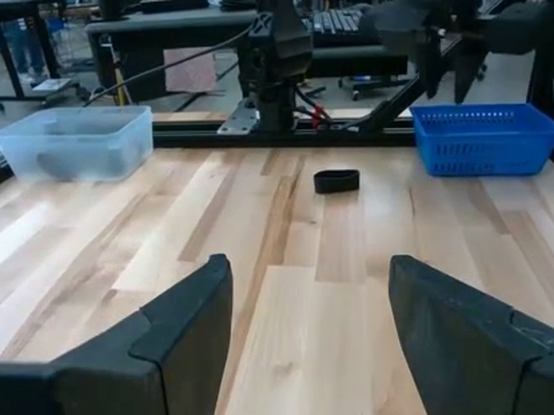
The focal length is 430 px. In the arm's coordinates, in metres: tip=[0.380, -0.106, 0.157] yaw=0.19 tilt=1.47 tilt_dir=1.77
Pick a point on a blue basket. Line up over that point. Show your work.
Blue basket: at (478, 139)
Where the gripper would land: below the image
Error right in the image ~ 0.213 m
Error up in the image ~ 0.370 m
Image right, in the arm's axes = (cos(yaw), sin(yaw)) = (cos(0.19), sin(0.19)) = (0.982, 0.189)
Image up, in the arm's axes = (-sin(yaw), cos(yaw)) = (-0.189, 0.982)
Move = error right * image right + error up * image up = 0.213 * (0.982, 0.189) + 0.370 * (-0.189, 0.982) = (0.139, 0.404) m
New position = tip + move = (0.380, -0.106) + (0.139, 0.404) = (0.519, 0.298) m
Length of the move = sqrt(0.139**2 + 0.404**2) = 0.427 m
Lined up before the move (within 0.02 m)? 0.427 >= 0.02, so no
